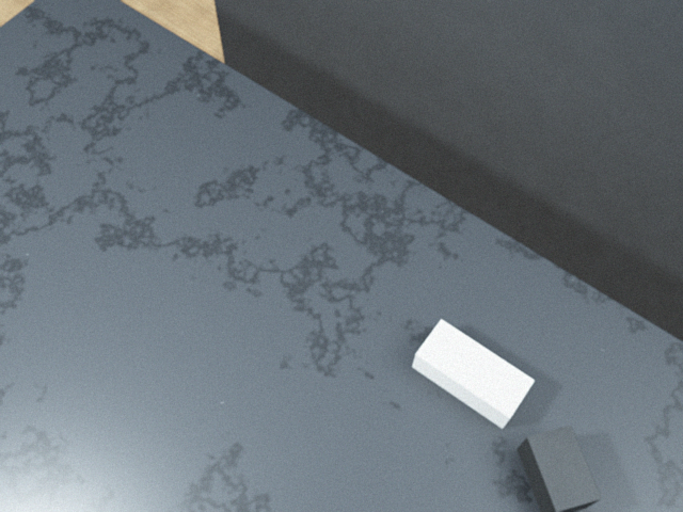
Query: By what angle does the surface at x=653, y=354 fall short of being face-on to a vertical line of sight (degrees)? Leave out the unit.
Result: 0
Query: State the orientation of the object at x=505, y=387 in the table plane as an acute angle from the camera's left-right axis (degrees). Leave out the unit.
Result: 36
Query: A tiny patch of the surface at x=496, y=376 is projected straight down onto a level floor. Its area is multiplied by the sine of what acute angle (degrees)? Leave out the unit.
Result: 90
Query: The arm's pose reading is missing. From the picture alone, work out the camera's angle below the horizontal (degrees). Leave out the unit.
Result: 62
